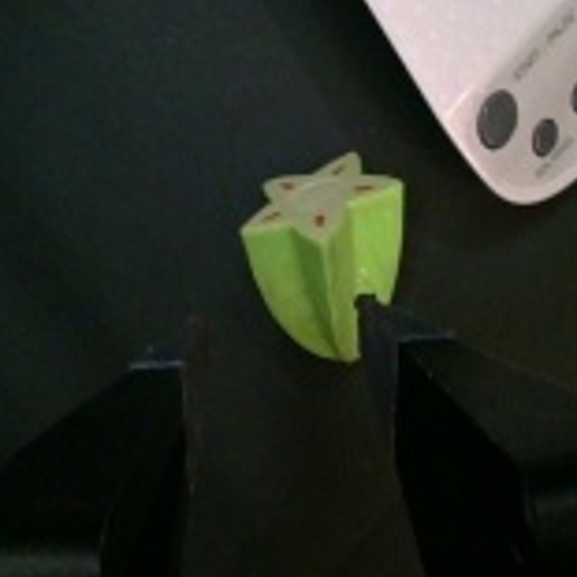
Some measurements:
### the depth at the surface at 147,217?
Maybe 7.4 in.

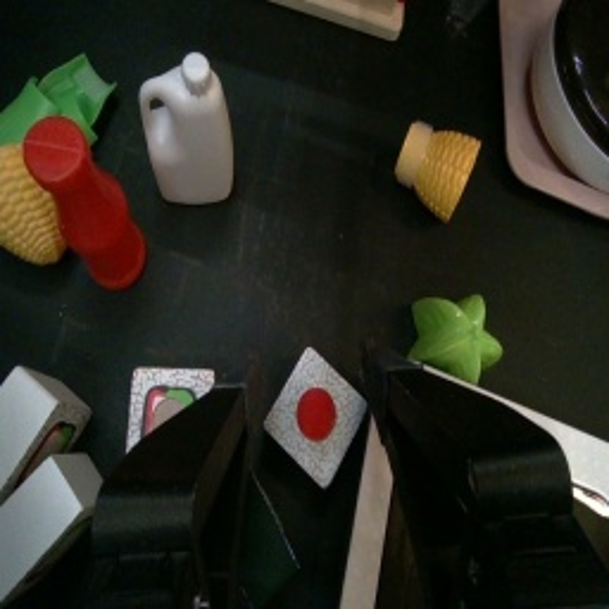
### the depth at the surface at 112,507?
Maybe 2.7 in.

